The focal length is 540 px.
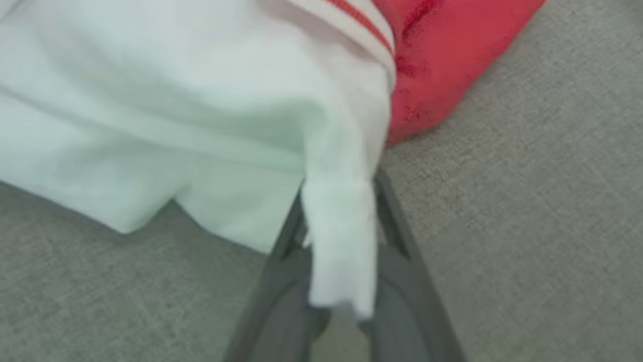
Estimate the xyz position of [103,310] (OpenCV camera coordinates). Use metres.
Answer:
(-0.055, 0.033, 0.136)

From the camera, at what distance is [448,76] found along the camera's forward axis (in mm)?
179

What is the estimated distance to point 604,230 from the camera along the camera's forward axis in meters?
0.16

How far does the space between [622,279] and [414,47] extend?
97 millimetres

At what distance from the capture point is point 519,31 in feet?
0.69

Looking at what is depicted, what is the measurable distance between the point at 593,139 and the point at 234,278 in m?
0.13

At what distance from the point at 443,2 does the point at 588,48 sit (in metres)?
0.07

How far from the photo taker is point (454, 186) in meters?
0.17

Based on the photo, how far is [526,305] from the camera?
0.476 feet

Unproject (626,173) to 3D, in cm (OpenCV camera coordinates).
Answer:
(10.1, -0.3, 17.3)

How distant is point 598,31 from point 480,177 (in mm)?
101

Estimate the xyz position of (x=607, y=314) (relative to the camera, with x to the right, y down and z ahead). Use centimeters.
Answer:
(7.9, 3.7, 14.6)

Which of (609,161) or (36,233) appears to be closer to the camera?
(36,233)

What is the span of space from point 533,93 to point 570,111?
1.4 centimetres

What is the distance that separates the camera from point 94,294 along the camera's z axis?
0.453 ft

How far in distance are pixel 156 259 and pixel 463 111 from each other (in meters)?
0.11

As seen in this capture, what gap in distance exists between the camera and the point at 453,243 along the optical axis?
15.4cm

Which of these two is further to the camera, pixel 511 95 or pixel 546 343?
pixel 511 95

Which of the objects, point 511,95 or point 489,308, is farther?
point 511,95

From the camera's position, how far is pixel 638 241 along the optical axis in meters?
0.16

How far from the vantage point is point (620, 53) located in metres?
0.21
